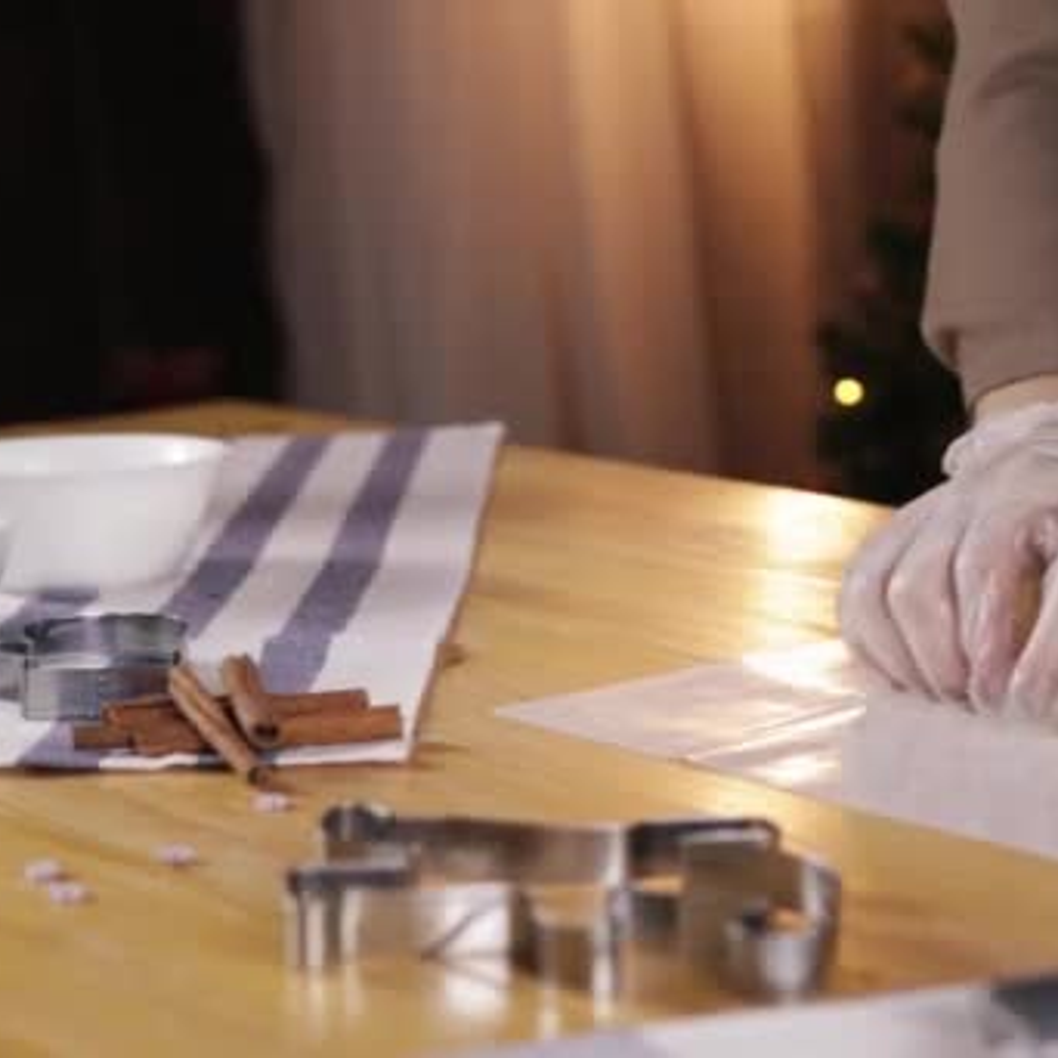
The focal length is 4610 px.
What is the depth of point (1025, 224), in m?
1.51
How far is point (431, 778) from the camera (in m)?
1.21
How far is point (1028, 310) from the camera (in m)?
1.49
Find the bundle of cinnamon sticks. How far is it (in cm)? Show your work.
Location: (239, 719)
Opposite edges: (75, 728), (400, 716)
Apparent span = √((400 − 75)² + (728 − 716)²) = 325 px
Actual span ≈ 8.7 cm
Depth = focal length × actual span ÷ apparent span = 4610 × 8.7 ÷ 325 = 123.4 cm
